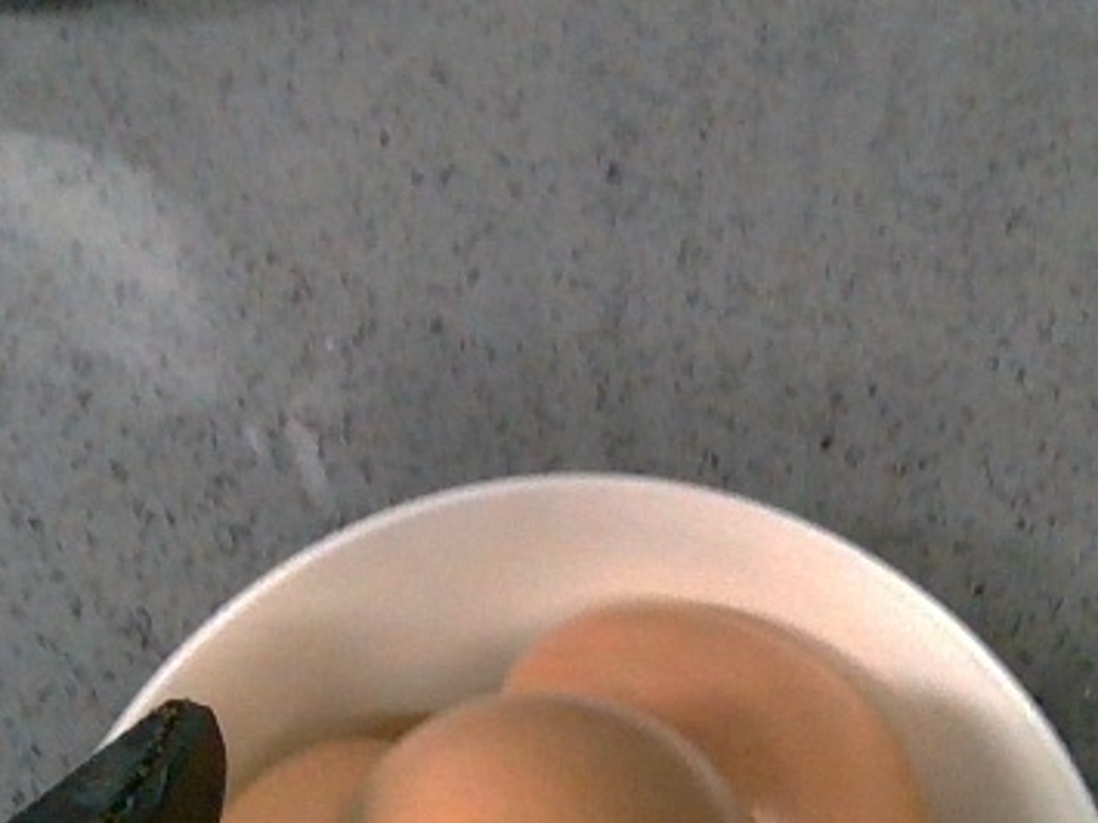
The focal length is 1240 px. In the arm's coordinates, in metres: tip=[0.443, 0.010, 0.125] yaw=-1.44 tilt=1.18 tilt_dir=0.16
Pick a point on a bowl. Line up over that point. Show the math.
Bowl: pixel (437, 607)
Spot straight below the gripper: (698, 750)
Offset right in the image ≈ -0.031 m
Offset up in the image ≈ 0.038 m
Image right, in the arm's axes = (cos(yaw), sin(yaw)) = (cos(-1.44), sin(-1.44)) = (0.130, -0.991)
Image up, in the arm's axes = (-sin(yaw), cos(yaw)) = (0.991, 0.130)
Move = offset right × image right + offset up × image up = -0.031 × (0.130, -0.991) + 0.038 × (0.991, 0.130) = (0.034, 0.036) m
Goal = tip + move = (0.443, 0.010) + (0.034, 0.036) = (0.477, 0.046) m
Distance to move = √(0.034² + 0.036²) = 0.050 m
Lined up to begin with (within 0.02 m)? 0.050 ≥ 0.02, so no
